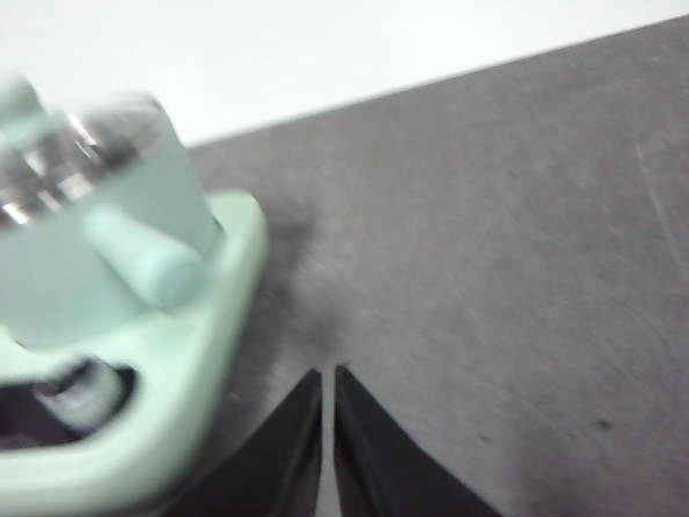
For the lid at (x=55, y=145) versus the small steamer at (x=83, y=249), the item nearer the tool tip is the small steamer.
